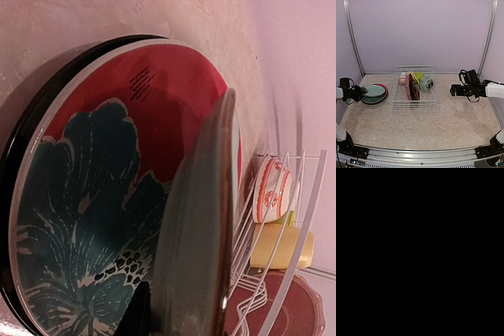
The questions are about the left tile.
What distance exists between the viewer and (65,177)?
10.0 cm

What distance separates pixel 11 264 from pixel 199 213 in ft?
0.234

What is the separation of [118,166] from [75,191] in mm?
30

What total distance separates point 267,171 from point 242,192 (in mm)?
51

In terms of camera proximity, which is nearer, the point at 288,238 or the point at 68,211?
the point at 68,211

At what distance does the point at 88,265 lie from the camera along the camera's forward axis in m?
0.124

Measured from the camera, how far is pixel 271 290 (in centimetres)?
33.2

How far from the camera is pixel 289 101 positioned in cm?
40.0

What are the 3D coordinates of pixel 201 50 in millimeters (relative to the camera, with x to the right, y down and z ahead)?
(32, -110, 213)

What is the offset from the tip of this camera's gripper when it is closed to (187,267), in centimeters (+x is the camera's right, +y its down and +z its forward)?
(0.5, -2.4, -3.0)

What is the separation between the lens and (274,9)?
0.288 m

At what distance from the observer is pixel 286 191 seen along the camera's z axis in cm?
34.5

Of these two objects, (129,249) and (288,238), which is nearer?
(129,249)

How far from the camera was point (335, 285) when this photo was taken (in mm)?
798

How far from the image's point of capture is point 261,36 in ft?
1.095

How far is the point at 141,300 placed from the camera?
7.6 centimetres

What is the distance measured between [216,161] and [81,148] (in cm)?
6.3

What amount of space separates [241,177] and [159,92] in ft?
0.836

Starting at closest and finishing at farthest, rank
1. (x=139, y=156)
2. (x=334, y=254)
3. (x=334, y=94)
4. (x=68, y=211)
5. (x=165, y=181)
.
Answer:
(x=68, y=211) → (x=139, y=156) → (x=165, y=181) → (x=334, y=94) → (x=334, y=254)

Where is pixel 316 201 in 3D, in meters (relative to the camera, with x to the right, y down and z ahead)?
(0.196, 0.045, 0.285)

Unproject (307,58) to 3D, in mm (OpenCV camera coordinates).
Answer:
(217, -171, 319)

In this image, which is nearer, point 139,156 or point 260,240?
point 139,156

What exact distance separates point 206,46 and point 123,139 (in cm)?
14.6

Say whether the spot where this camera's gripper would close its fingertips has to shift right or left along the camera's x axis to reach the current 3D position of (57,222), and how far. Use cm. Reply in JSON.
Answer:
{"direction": "left", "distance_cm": 4.9}

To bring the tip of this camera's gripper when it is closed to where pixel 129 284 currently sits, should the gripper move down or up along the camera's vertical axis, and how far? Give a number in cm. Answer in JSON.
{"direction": "down", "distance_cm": 3.0}

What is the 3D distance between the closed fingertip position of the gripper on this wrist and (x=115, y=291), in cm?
7.1

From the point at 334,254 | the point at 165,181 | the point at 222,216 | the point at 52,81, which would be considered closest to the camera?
the point at 222,216
